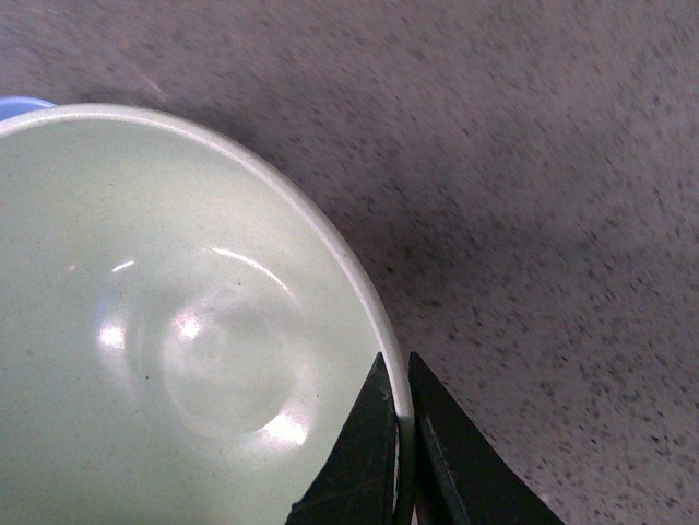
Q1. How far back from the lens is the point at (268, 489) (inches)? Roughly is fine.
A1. Approx. 5 in

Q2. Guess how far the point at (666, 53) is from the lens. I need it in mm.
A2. Approx. 184 mm

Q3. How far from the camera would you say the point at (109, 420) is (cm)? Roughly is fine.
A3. Approx. 14 cm

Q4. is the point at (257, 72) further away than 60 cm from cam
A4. No

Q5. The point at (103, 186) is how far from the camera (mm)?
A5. Approx. 118 mm

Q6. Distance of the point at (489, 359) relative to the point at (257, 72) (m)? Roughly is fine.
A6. Approx. 0.19 m

